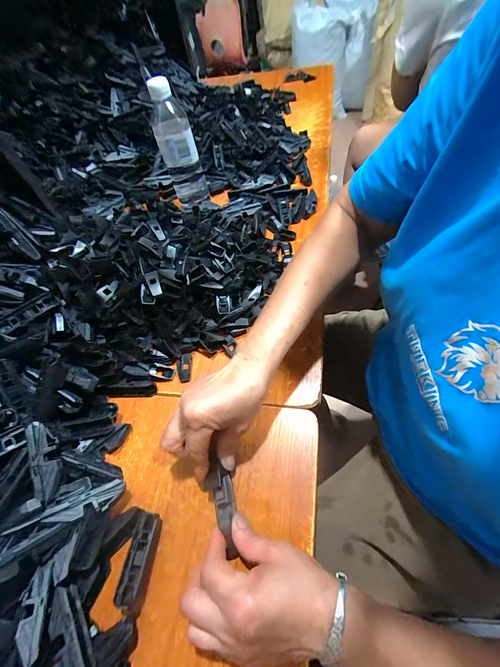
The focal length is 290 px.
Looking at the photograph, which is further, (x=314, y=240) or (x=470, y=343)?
(x=314, y=240)

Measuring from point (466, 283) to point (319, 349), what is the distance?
199mm

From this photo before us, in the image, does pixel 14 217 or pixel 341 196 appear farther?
pixel 14 217

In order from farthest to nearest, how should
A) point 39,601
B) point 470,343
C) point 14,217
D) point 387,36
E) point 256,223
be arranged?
1. point 387,36
2. point 256,223
3. point 14,217
4. point 39,601
5. point 470,343

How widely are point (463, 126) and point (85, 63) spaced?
99.0 cm

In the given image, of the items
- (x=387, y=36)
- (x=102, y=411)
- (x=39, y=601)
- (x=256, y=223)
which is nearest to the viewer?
(x=39, y=601)

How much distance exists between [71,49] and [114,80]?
0.098 meters

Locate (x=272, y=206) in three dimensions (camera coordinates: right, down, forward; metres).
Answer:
(0.046, -0.247, 0.567)

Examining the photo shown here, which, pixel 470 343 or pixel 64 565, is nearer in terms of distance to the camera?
pixel 470 343

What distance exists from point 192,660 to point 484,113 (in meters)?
0.476

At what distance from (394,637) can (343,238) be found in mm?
345

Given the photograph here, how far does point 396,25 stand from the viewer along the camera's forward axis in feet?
5.979

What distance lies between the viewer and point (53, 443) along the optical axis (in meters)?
0.291

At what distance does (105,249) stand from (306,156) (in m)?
0.522

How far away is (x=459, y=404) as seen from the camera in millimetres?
214

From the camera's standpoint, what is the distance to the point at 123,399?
390 millimetres

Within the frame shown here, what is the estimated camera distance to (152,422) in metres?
0.369

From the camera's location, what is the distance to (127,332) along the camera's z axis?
1.298ft

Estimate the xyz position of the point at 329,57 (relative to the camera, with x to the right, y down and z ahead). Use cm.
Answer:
(57.9, -198.7, 211.7)

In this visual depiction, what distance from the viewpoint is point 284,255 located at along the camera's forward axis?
50.3 centimetres

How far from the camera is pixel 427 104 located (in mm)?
222

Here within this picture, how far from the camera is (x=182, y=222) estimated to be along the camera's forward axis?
526 mm

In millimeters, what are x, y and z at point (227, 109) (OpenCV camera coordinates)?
(-59, -601, 800)
